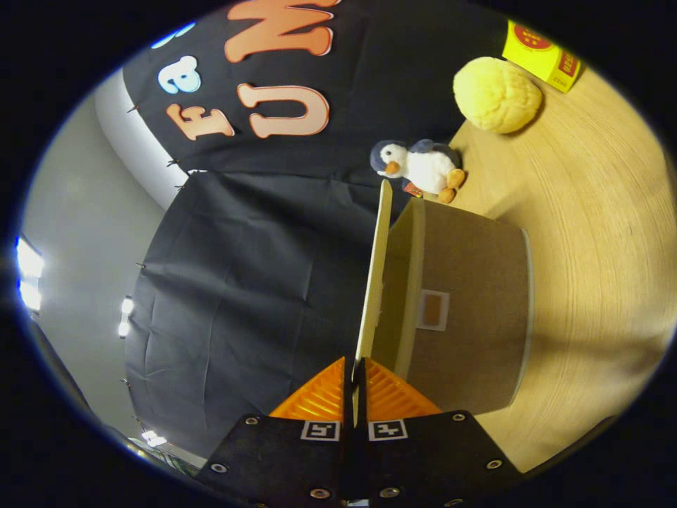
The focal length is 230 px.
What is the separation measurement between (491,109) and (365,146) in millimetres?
628

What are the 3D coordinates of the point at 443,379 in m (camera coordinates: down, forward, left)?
(0.126, 0.160, -0.090)

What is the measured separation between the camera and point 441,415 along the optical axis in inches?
2.34

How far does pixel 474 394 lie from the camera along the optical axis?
0.517 ft

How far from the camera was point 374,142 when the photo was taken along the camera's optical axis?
0.745 m

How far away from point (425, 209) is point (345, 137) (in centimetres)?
69.6

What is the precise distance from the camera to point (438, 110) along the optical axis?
1.641 ft

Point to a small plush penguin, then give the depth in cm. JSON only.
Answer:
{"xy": [423, 168], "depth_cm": 44.5}

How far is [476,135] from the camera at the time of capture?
37.9 cm

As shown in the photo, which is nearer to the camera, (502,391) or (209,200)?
(502,391)

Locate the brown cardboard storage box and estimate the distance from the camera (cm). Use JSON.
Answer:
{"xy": [470, 310], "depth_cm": 18.4}

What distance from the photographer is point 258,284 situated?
0.891 meters

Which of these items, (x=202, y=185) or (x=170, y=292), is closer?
(x=170, y=292)

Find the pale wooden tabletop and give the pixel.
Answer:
(603, 233)

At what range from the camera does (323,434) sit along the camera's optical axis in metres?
0.055

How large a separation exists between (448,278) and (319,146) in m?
0.828

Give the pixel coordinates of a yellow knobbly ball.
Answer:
(496, 95)

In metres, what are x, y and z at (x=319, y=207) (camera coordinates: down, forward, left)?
(-0.233, 0.999, 0.084)

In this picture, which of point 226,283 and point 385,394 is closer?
point 385,394

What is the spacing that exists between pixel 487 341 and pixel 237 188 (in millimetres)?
1207

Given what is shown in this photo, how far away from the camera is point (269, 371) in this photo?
0.758 m
